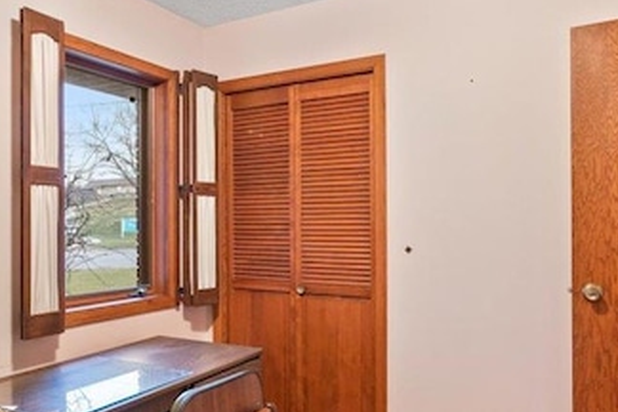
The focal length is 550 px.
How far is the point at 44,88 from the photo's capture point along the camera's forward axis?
2.14m

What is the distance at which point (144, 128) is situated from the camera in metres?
2.96

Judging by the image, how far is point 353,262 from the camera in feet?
9.42

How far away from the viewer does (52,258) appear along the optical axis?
7.06 feet

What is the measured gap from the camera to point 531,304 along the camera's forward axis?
243 cm

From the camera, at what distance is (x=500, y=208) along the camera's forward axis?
98.8 inches

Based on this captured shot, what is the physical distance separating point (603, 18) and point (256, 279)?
2050 mm

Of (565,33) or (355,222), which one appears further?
(355,222)

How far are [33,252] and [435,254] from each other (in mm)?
1765

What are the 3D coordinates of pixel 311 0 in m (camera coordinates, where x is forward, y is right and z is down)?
(2.97, 0.00, -1.07)

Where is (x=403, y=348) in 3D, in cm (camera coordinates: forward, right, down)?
(269, 45, 70)

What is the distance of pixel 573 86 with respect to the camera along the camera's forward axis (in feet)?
7.46

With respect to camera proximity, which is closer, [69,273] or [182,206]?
[69,273]

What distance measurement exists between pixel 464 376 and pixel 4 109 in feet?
7.45

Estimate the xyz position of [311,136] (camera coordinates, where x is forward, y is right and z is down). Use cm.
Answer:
(299, 0, -37)

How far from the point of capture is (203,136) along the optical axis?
3012 mm

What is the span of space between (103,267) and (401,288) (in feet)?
4.84

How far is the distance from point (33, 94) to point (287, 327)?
5.71 ft

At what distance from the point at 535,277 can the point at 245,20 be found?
2.05 meters

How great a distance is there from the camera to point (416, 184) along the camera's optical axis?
270 cm

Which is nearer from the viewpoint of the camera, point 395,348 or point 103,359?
point 103,359
